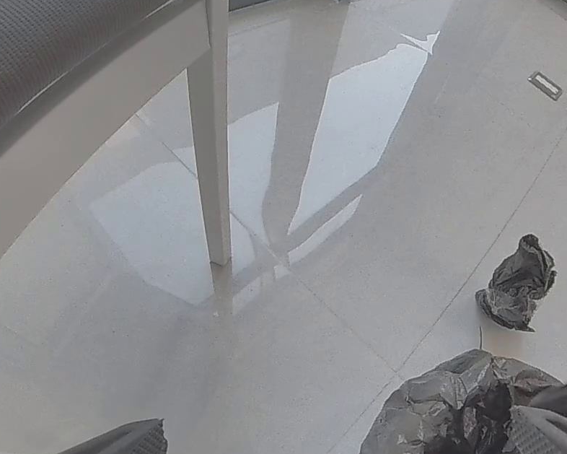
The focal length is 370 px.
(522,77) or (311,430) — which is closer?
(311,430)

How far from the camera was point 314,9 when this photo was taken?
1030 millimetres

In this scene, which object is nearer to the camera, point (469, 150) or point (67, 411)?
point (67, 411)

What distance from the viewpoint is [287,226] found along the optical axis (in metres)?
0.605

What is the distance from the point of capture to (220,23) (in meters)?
0.254

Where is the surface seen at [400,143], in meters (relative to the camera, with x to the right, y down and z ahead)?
(0.241, -0.177, 0.747)

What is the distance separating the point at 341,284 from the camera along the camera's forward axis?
560 millimetres

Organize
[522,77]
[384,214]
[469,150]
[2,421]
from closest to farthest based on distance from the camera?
[2,421] < [384,214] < [469,150] < [522,77]

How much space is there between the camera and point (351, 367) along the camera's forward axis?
492mm

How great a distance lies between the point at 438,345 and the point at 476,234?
24.2cm

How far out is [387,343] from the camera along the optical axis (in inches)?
20.24

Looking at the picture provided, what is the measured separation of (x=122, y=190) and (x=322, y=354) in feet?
1.359

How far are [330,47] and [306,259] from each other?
624 mm

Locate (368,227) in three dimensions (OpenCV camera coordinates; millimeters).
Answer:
(145, 0, 624)

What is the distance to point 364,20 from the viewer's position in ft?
3.389

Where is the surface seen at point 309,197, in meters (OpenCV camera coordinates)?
(0.045, -0.051, 0.642)

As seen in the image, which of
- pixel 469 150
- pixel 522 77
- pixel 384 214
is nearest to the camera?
pixel 384 214

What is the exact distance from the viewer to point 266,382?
18.52 inches

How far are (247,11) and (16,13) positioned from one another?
100.9 centimetres

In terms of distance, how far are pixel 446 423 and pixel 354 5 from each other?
1.207 meters

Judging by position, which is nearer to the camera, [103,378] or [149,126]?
[103,378]

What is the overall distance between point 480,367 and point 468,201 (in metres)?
0.494

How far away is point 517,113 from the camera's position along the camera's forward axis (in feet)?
2.916
